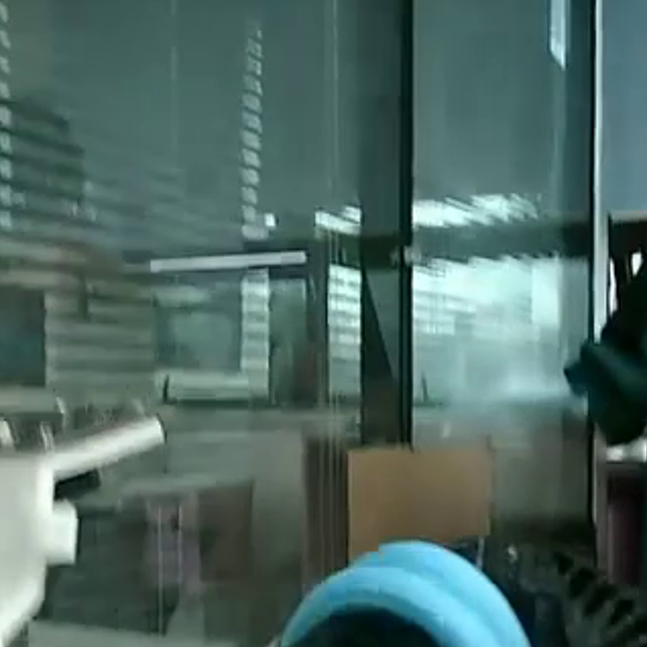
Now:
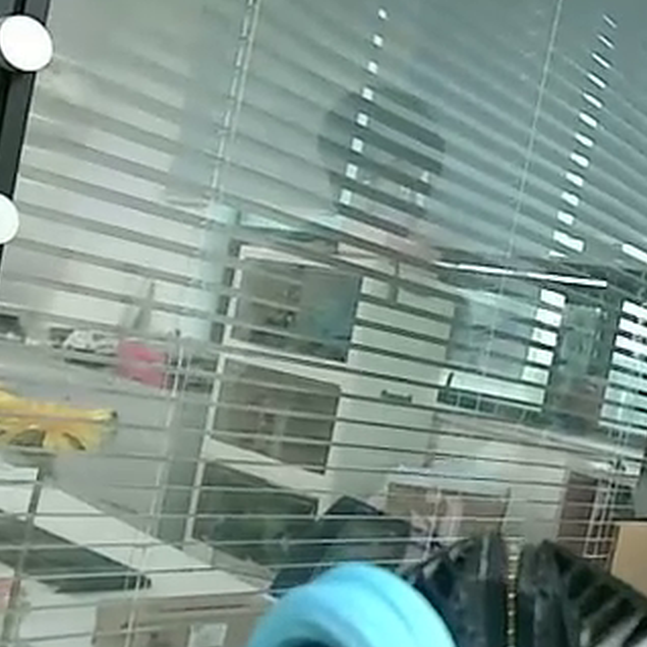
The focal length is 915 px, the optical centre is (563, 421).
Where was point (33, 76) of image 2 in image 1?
out of view
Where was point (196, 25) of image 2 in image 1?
out of view
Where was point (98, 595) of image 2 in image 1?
out of view
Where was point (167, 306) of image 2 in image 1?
out of view
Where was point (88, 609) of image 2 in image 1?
out of view
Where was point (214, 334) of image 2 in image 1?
out of view
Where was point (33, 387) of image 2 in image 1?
out of view
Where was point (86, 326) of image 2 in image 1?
out of view
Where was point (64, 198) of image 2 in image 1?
out of view
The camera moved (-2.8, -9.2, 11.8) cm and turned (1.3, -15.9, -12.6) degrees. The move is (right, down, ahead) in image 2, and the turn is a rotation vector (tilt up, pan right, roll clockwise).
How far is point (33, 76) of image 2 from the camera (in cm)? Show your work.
Same point in image 1: out of view, so can't triangulate
Estimated depth ≈ 61.7 cm
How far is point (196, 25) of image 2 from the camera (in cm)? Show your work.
Same point in image 1: out of view, so can't triangulate
Estimated depth ≈ 72.5 cm
